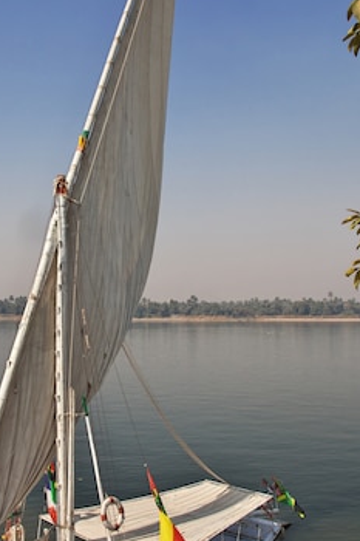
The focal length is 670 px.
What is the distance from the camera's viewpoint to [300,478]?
2750 centimetres

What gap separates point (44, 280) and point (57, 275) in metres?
0.28

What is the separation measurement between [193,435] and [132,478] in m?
8.18

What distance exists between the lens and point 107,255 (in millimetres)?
14767

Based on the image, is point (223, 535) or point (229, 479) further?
point (229, 479)

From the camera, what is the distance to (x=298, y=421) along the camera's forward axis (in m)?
38.8

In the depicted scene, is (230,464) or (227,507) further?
(230,464)

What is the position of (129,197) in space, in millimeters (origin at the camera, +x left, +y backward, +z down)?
(1210, -15723, -1731)

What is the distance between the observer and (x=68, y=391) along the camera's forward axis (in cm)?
1304

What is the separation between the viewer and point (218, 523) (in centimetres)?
1572

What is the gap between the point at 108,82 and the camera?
44.7 feet

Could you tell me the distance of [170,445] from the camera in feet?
104

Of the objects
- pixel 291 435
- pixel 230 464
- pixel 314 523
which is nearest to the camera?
pixel 314 523

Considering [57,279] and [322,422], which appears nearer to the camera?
[57,279]

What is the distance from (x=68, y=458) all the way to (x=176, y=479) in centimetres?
1364

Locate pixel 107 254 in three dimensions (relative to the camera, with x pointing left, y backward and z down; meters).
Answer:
(1.61, -14.76, -0.36)

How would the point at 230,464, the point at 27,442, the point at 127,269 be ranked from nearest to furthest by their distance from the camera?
the point at 27,442 → the point at 127,269 → the point at 230,464

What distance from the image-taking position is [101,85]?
13463 mm

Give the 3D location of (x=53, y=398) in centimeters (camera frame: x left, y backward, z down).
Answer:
(250, -1316, 250)

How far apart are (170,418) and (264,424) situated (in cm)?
551

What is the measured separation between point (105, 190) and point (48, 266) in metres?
2.42

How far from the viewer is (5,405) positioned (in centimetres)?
1170

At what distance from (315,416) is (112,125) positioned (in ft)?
100
